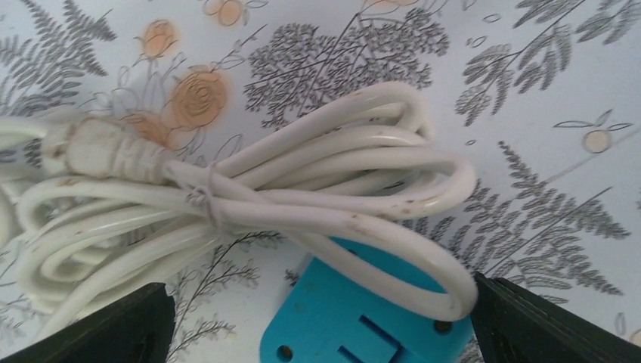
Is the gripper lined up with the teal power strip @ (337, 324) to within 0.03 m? Yes.
